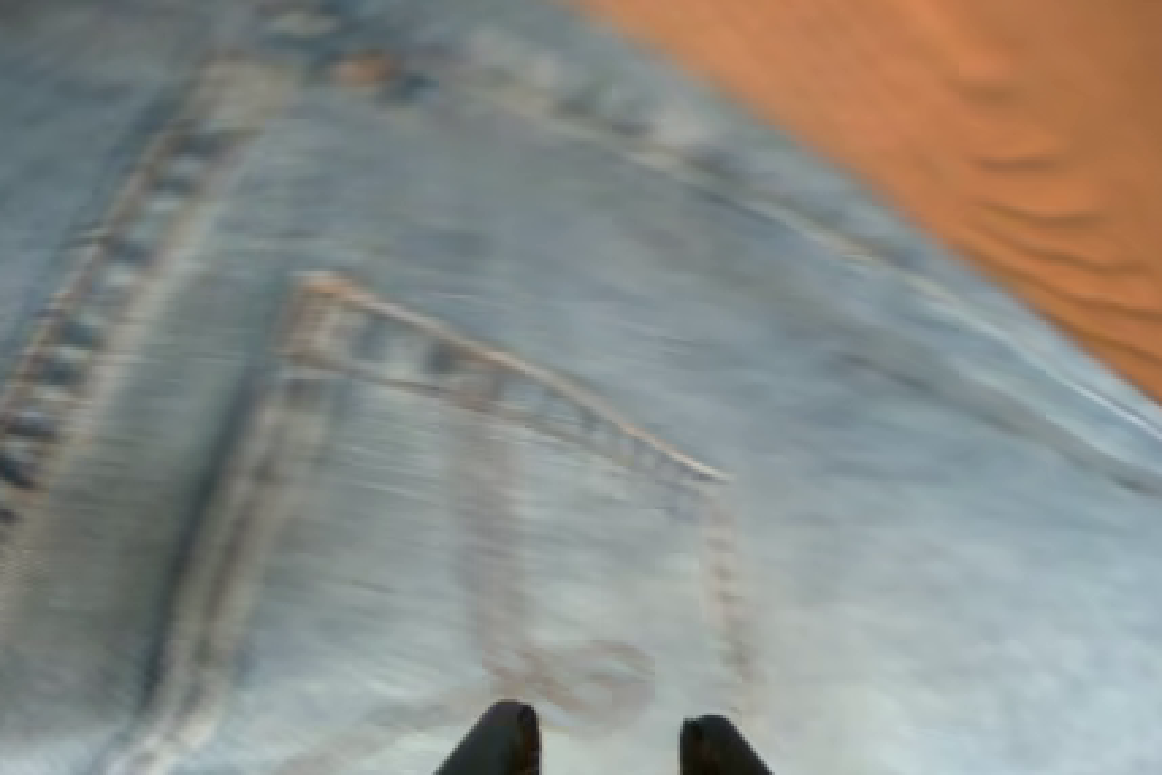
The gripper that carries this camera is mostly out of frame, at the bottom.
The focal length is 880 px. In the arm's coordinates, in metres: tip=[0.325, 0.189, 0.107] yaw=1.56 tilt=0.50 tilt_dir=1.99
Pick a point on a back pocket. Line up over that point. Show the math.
Back pocket: at (464, 543)
Where the gripper would land: (377, 466)
Gap right in the image ≈ 0.019 m
Gap up in the image ≈ -0.022 m
Image right, in the arm's axes = (cos(yaw), sin(yaw)) = (cos(1.56), sin(1.56)) = (0.011, 1.000)
Image up, in the arm's axes = (-sin(yaw), cos(yaw)) = (-1.000, 0.011)
Move = gap right × image right + gap up × image up = 0.019 × (0.011, 1.000) + (-0.022) × (-1.000, 0.011) = (0.022, 0.019) m
Goal = tip + move = (0.325, 0.189) + (0.022, 0.019) = (0.347, 0.208) m
Length of the move = √(0.022² + 0.019²) = 0.029 m
Already lined up (within 0.02 m)? 0.029 ≥ 0.02, so no
